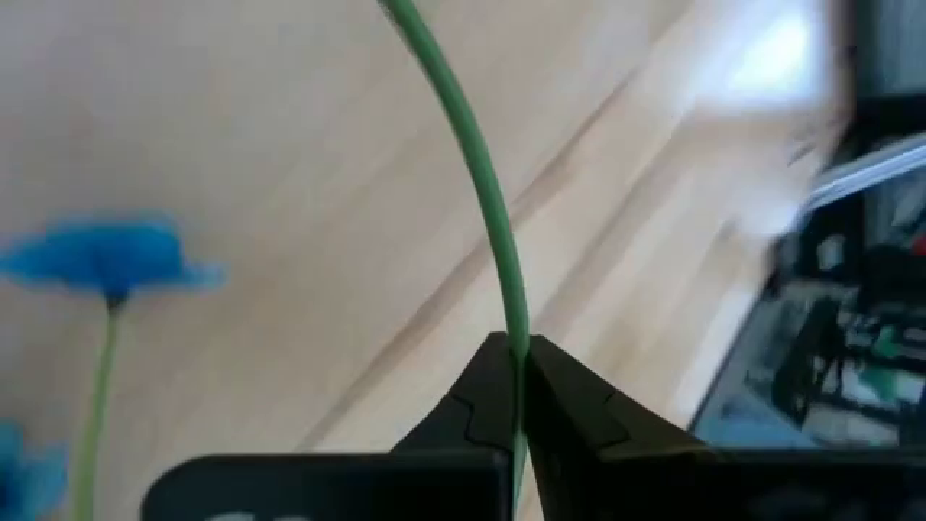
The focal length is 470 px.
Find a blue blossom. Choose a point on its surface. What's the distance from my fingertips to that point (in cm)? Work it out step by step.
Where the fingertips would meet: pixel (510, 347), depth ≈ 11.0 cm
Blue blossom: pixel (107, 258), depth ≈ 10.8 cm
Ahead = object depth − fingertip depth = 10.8 − 11.0 = -0.2 cm
Right of the fingertips ≈ -9.4 cm
Down from the fingertips ≈ -2.1 cm
Total distance = √(ahead² + right² + down²) = √((-0.2)² + (-9.4)² + (-2.1)²) = 9.6 cm
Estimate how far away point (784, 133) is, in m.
0.352
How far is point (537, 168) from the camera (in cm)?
19.3
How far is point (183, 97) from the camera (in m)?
0.113
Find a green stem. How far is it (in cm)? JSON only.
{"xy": [88, 456], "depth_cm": 11.1}
